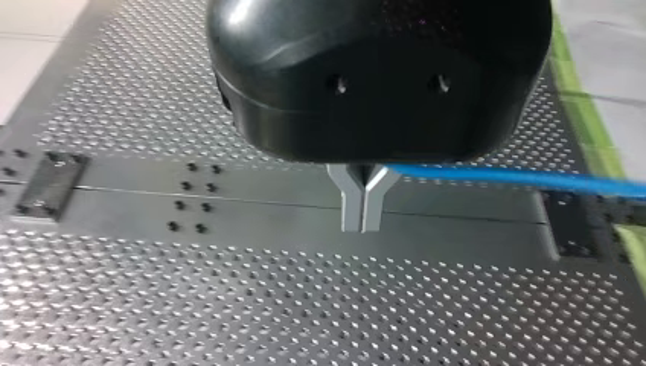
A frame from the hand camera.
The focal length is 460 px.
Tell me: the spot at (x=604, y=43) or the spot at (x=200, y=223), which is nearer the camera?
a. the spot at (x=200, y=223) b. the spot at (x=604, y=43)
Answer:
a.
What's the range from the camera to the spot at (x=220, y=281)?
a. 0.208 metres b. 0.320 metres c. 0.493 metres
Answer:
c.
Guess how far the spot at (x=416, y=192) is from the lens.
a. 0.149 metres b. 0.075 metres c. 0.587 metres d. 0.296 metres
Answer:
c.
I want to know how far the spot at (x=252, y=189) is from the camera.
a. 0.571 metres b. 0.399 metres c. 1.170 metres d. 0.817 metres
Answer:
a.
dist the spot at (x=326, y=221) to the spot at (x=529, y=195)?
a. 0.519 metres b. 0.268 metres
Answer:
b.
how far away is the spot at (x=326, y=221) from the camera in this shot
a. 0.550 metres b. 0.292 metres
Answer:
a.
